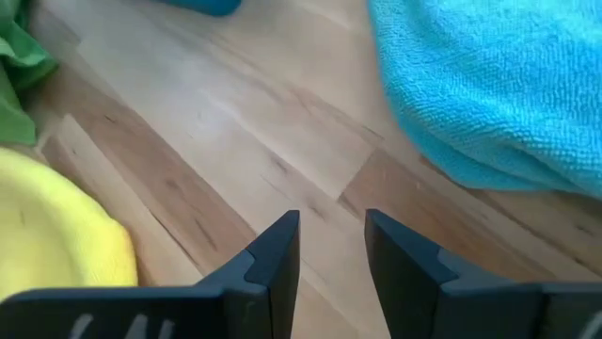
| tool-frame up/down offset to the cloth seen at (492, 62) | 0.053 m up |
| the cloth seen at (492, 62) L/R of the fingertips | Right |
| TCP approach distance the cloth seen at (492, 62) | 0.044 m |
